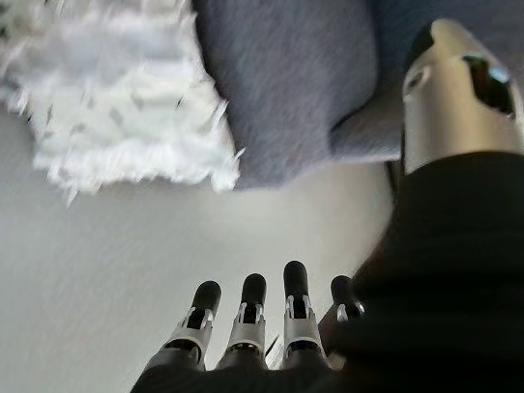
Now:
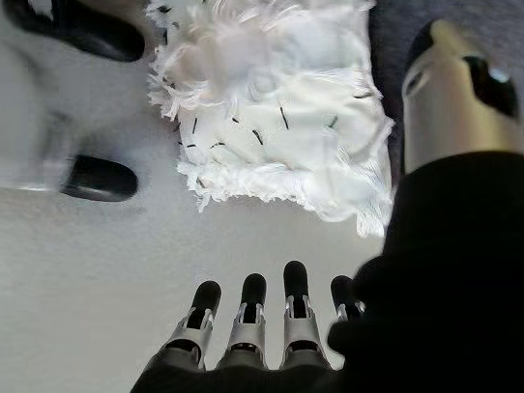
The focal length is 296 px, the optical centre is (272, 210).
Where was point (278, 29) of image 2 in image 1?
[119, 27]
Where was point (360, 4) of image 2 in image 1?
[184, 13]
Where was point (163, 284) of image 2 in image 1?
[37, 284]
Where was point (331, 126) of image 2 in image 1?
[177, 106]
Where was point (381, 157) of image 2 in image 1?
[222, 129]
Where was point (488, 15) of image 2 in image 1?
[277, 28]
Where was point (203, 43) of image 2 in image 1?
[49, 37]
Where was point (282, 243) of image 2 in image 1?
[163, 227]
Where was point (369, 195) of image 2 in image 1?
[218, 159]
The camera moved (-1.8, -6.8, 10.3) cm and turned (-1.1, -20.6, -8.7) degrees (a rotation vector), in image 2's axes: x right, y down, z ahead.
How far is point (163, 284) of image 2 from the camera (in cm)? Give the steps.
Same point in image 1: (37, 284)
Lens distortion: small
With the camera's turn undone = (37, 284) rotated by (1.1, 20.6, 8.7) degrees = (171, 243)
Shift in y = 243 − 284 = -41 px
Pixels from centre = 243 − 210 = 33 px
Depth = (focal length × move down − pixels from centre × move ahead) / shift = (296 × (-6.8) − 33 × 10.3) / (-41) = (-2012.8 − 339.9) / (-41) = -2352.7 / (-41) = 57.4 cm
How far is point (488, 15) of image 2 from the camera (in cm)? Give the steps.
Same point in image 1: (277, 28)
Lens distortion: small
With the camera's turn undone = (277, 28) rotated by (1.1, 20.6, 8.7) degrees = (422, 14)
Shift in x = 422 − 488 = -66 px
Pixels from centre = 422 − 272 = 150 px
Depth = (focal length × move right − pixels from centre × move ahead) / shift = (296 × (-1.8) − 150 × 10.3) / (-66) = (-532.8 − 1545) / (-66) = -2077.8 / (-66) = 31.5 cm
